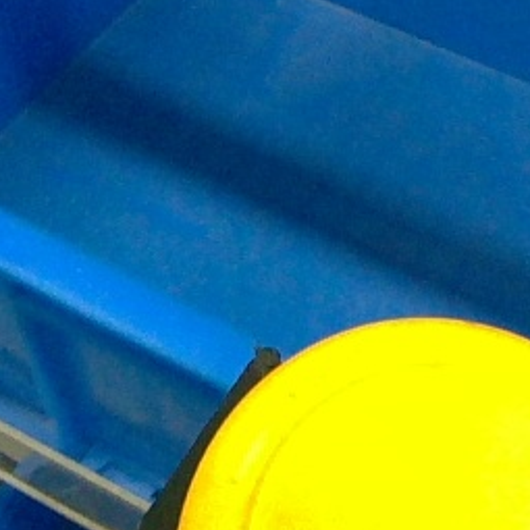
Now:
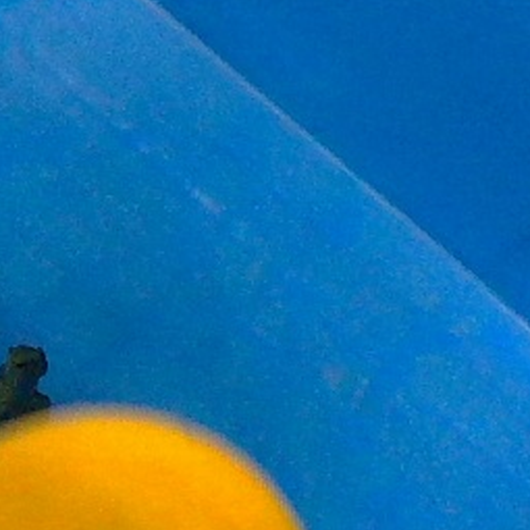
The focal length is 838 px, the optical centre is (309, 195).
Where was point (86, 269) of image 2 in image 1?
[387, 144]
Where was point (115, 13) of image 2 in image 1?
[345, 25]
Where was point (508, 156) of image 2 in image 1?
out of view
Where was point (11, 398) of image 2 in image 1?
on the gripper
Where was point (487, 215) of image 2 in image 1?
out of view
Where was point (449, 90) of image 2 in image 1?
out of view
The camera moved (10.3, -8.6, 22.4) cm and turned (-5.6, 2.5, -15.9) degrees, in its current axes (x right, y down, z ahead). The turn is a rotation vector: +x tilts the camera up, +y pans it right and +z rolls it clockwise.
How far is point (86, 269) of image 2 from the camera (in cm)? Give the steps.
Match in image 1: (387, 144)
Lens distortion: small
Without the rotation = (387, 144) rotated by (5.6, -2.5, 15.9) degrees = (374, 81)
Shift in x = 374 - 86 = 288 px
Pixels from centre = 374 - 309 = 65 px
Depth = (focal length × move right - pixels from centre × move ahead) / shift = (838 × 10.3 - 65 × 22.4) / 288 = (8631.4 - 1456) / 288 = 7175.4 / 288 = 24.9 cm
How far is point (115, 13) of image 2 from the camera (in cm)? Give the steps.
Match in image 1: (345, 25)
Lens distortion: small
Without the rotation = (345, 25) rotated by (5.6, -2.5, 15.9) degrees = (367, -49)
Shift in x = 367 - 115 = 252 px
Pixels from centre = 367 - 309 = 58 px
Depth = (focal length × move right - pixels from centre × move ahead) / shift = (838 × 10.3 - 58 × 22.4) / 252 = (8631.4 - 1299.2) / 252 = 7332.2 / 252 = 29.1 cm
